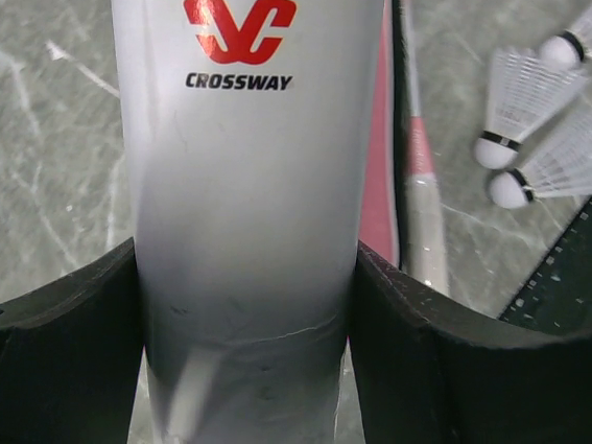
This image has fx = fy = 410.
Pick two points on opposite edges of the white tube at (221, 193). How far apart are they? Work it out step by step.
Real size: about 5.5 cm
Opposite edges: (132, 193), (361, 193)
Size in pixels = 361 - 132 = 229 px
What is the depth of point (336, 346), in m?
0.112
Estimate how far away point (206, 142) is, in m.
0.083
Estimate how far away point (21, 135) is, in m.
0.348
